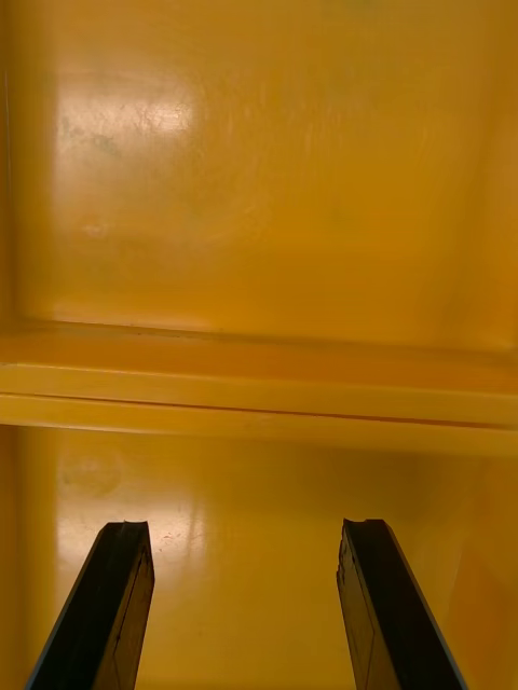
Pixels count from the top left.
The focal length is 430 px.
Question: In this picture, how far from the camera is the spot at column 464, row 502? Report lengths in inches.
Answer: 11 inches.

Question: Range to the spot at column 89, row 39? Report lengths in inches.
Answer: 8 inches.

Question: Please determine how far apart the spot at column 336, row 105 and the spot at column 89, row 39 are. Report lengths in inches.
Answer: 5 inches.

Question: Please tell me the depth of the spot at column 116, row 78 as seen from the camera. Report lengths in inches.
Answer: 9 inches.

